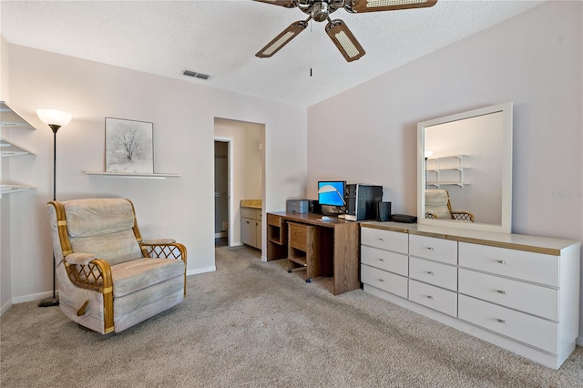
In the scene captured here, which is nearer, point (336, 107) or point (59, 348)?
point (59, 348)

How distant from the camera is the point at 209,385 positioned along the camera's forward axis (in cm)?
151

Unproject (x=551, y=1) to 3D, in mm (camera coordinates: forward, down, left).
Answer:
(1964, -1426, -1925)

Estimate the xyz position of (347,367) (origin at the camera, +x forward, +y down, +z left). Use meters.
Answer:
(1.66, 1.08, -0.35)

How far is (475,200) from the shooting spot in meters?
2.37

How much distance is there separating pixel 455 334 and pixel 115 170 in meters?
3.61

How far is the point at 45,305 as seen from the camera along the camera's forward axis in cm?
251

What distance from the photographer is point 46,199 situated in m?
2.71

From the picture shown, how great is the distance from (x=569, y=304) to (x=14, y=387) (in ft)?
11.1

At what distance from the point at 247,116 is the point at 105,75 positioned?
1.71 meters

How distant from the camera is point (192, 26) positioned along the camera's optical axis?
227 cm

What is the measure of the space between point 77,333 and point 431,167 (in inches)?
135

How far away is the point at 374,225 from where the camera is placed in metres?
2.73

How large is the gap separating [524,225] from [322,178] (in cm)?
254

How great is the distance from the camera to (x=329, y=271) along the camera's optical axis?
340cm

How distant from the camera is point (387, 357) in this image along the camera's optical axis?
5.75ft

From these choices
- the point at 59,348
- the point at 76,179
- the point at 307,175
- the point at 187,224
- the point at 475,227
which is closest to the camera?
the point at 59,348

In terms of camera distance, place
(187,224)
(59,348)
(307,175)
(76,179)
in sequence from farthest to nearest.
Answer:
(307,175) → (187,224) → (76,179) → (59,348)

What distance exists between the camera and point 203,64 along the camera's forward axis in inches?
116

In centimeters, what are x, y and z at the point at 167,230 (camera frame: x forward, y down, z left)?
(333, 46, 156)

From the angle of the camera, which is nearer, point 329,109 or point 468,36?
point 468,36

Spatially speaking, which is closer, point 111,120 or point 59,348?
point 59,348

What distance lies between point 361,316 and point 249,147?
12.8ft
